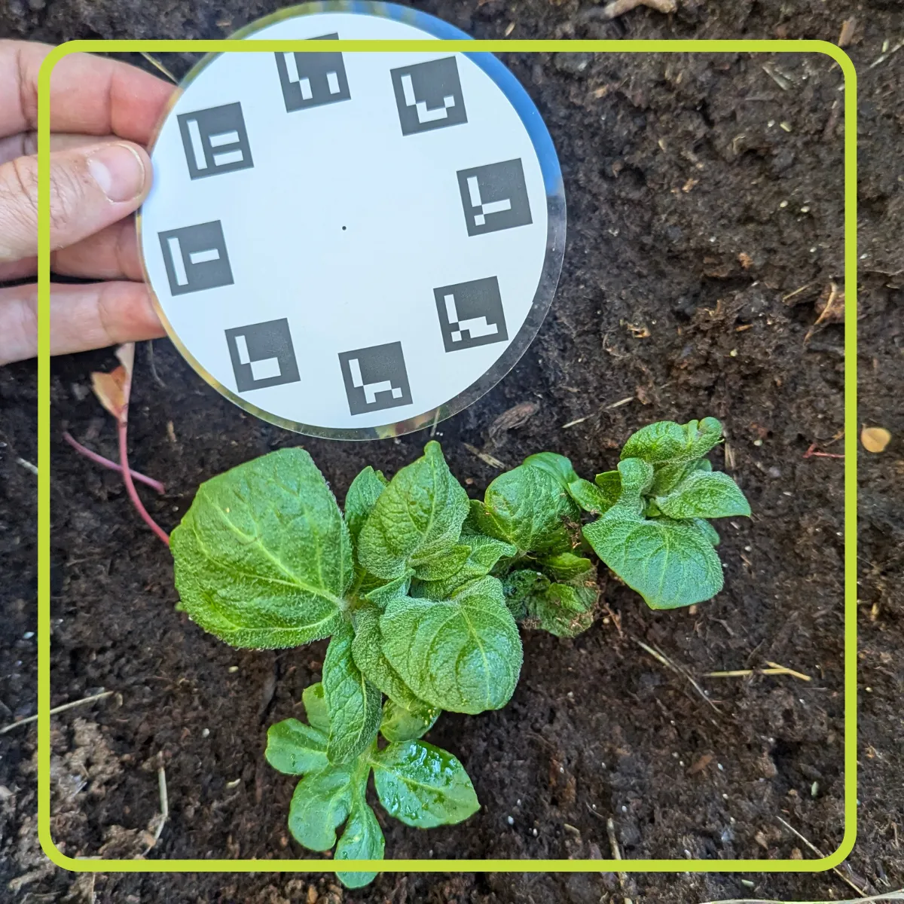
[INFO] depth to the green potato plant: 23.0 cm
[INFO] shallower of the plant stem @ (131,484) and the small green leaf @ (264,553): the small green leaf
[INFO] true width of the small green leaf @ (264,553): 4.4 cm
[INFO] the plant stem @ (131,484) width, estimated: 0.3 cm
